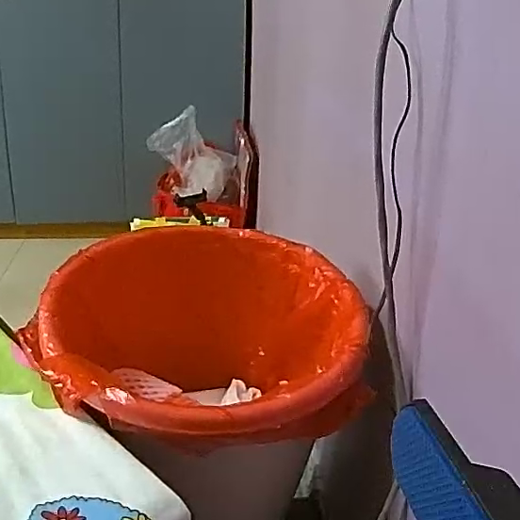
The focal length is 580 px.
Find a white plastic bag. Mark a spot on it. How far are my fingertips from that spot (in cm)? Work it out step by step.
Where the fingertips would meet: pixel (190, 418), depth: about 12.9 cm
White plastic bag: pixel (199, 165), depth: about 178.2 cm
Forward = object depth - fingertip depth = 178.2 - 12.9 = 165.3 cm
Right of the fingertips: about 4.1 cm
Down from the fingertips: about -32.5 cm
Distance = sqrt(forward^2 + right^2 + down^2) = sqrt(165.3^2 + 4.1^2 + (-32.5)^2) = 168.5 cm
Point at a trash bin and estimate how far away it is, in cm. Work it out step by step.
Location: (199, 310)
Opposite edges: (127, 233), (301, 472)
Apparent size = sqrt((301 - 127)^2 + (472 - 233)^2) = 296 px
True size: about 26.9 cm
Depth = focal length * true size / apparent size = 580 * 26.9 / 296 = 52.7 cm
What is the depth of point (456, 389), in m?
0.318
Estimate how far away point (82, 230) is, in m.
2.055
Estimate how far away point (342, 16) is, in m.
0.581
